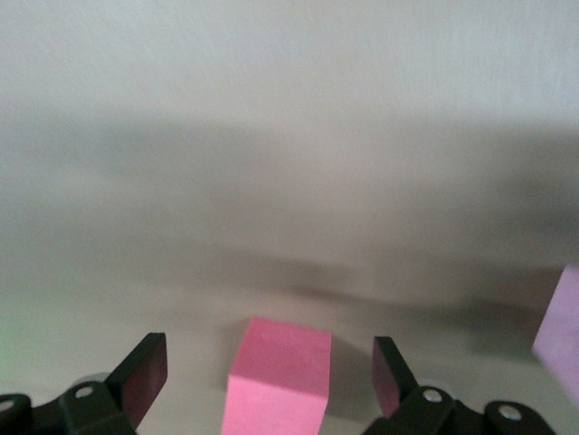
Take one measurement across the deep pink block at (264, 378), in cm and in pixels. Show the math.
Actual size ≈ 6.0 cm
Opposite edges: (229, 374), (329, 386)
Apparent size = √((329 − 229)² + (386 − 374)²) = 101 px
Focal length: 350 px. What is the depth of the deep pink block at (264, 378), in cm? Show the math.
Distance from the camera = focal length × actual size / apparent size = 350 × 6.0 / 101 = 20.8 cm
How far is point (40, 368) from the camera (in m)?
0.304
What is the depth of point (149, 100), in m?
0.214
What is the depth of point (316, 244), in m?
0.229
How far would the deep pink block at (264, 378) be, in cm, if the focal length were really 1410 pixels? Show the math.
Distance from the camera = focal length × actual size / apparent size = 1410 × 6.0 / 101 = 83.8 cm
